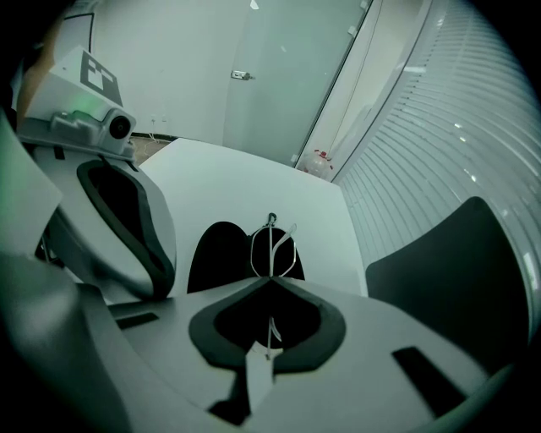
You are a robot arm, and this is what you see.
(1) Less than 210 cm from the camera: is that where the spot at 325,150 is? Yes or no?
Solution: Yes.
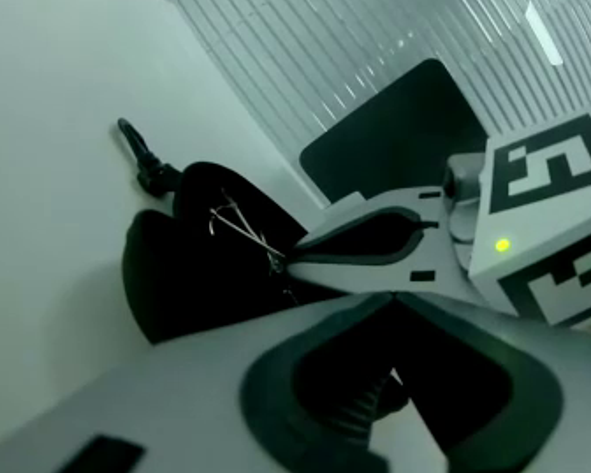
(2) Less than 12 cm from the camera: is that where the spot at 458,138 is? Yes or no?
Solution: No.
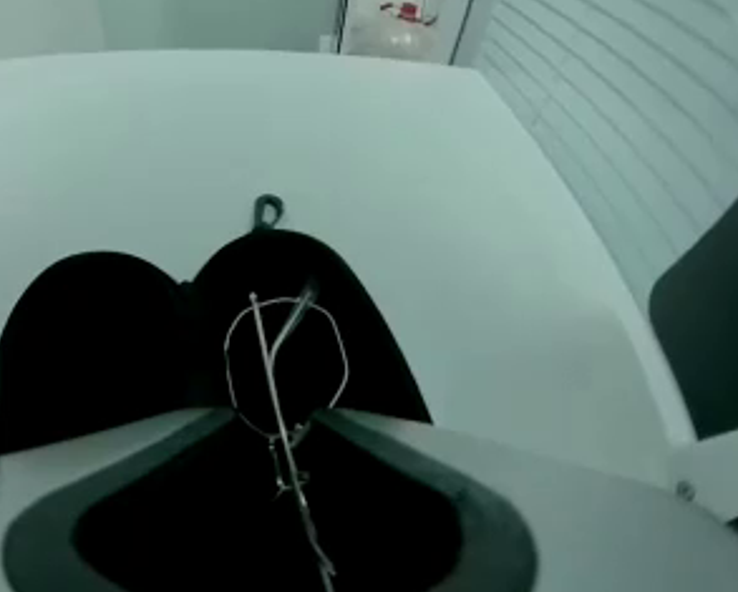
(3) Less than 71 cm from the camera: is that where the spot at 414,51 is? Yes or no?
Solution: No.
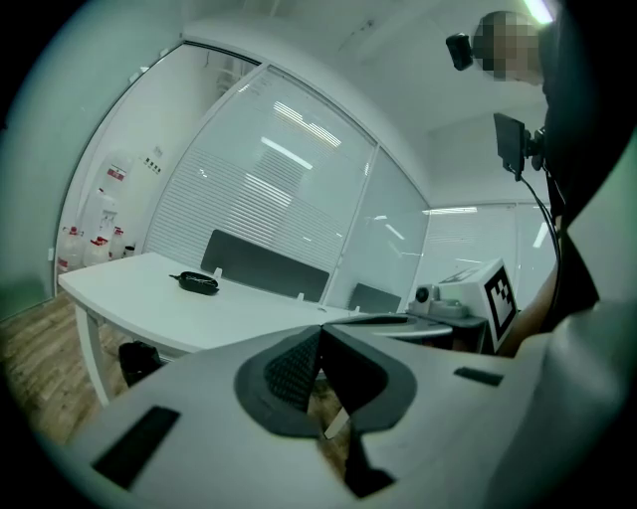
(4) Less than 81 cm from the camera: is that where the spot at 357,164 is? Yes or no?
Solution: No.
